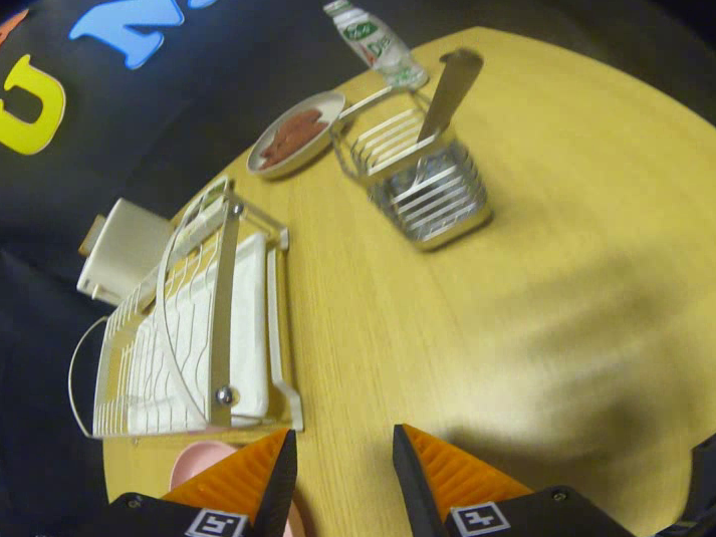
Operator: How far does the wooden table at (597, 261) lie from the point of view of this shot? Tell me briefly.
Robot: Maybe 17.3 cm.
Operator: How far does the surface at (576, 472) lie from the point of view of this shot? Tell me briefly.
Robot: Maybe 11.4 cm.
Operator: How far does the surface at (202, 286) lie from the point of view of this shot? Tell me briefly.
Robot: Maybe 42.4 cm.
